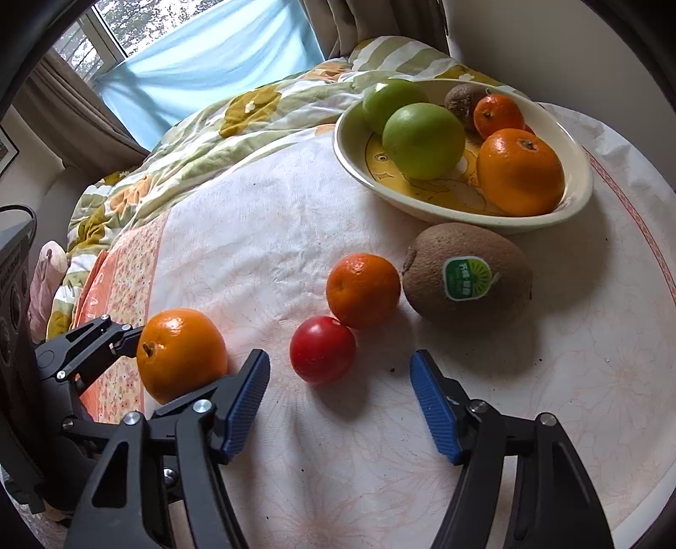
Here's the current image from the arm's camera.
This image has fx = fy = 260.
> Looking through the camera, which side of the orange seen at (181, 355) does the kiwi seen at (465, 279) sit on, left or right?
right
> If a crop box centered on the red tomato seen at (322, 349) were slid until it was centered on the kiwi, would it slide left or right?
right
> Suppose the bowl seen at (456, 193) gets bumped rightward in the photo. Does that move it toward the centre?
no
